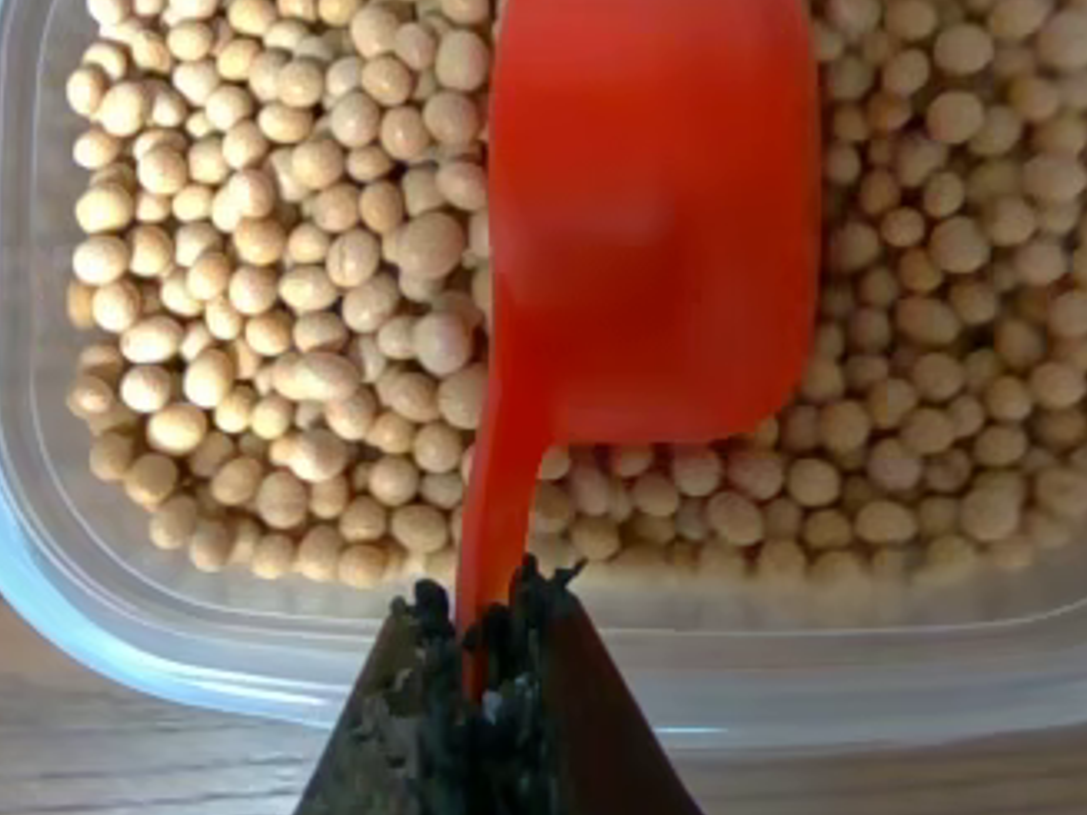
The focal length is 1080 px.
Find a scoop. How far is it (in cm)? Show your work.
Position in the image: (656, 207)
Edges: (492, 268), (814, 290)
Size in pixels = sqrt((814 - 492)^2 + (290 - 268)^2) = 323 px
True size: about 3.4 cm
Depth = focal length * true size / size in pixels = 1080 * 3.4 / 323 = 11.4 cm
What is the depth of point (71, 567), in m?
0.125
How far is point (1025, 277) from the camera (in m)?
0.131
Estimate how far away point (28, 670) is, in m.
0.197
